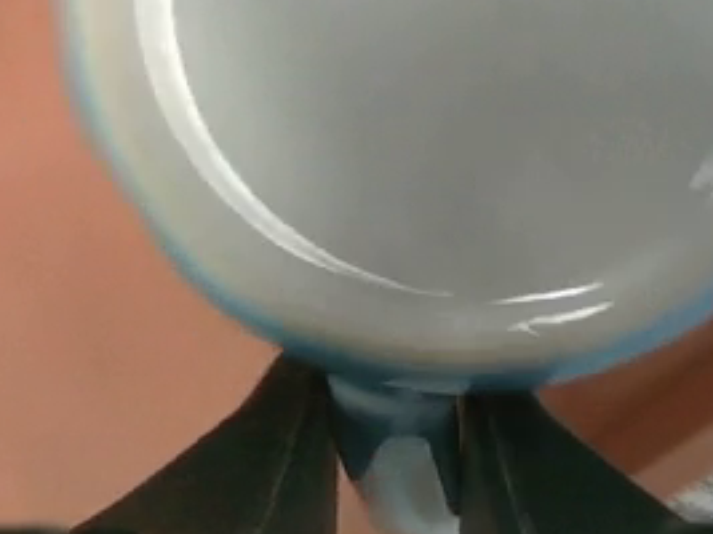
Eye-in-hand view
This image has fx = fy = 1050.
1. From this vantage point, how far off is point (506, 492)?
8.7 cm.
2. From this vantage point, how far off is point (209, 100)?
10.0 cm.
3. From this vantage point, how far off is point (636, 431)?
18.4 cm.
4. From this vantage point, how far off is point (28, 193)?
21.3 cm.
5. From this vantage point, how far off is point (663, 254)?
9.6 cm.
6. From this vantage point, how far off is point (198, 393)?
21.3 cm.
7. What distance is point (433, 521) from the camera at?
12.9 cm.
